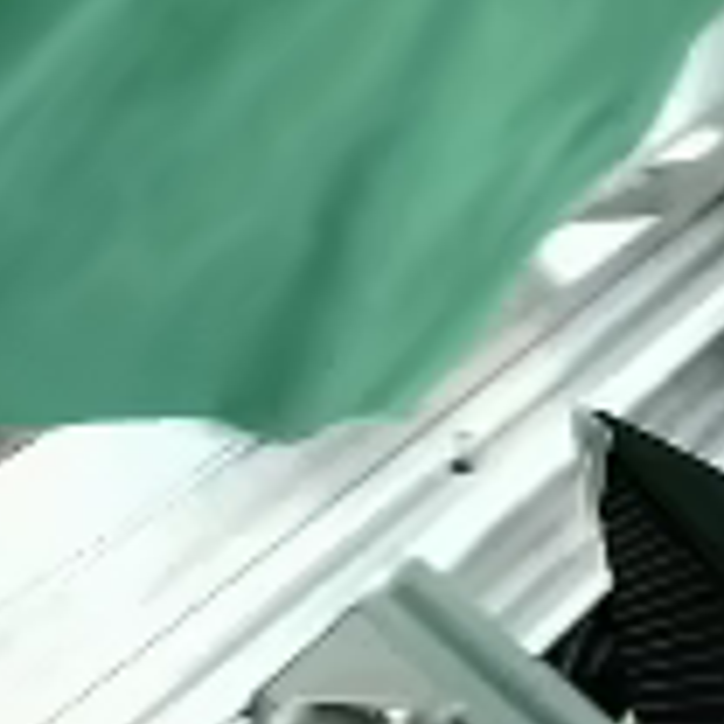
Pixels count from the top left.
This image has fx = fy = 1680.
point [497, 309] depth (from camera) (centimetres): 34.5
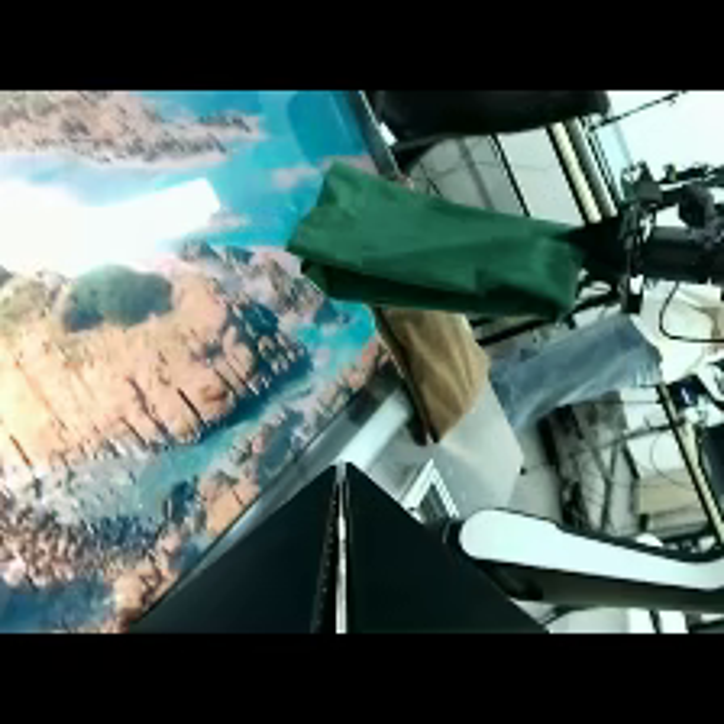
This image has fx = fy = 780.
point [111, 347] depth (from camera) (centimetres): 58.6
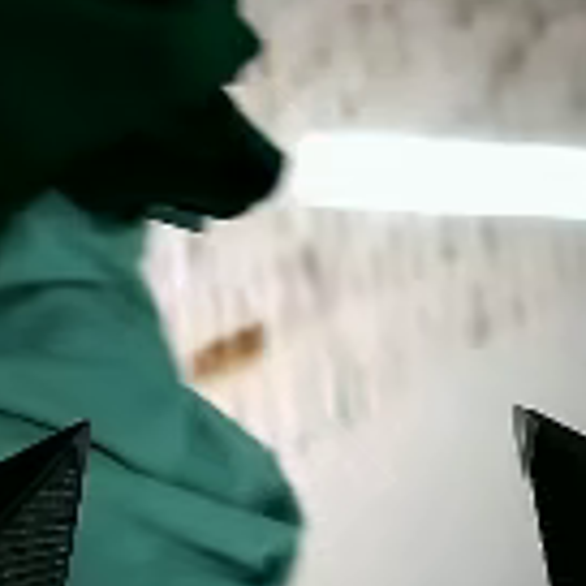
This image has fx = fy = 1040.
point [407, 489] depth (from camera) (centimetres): 41.2
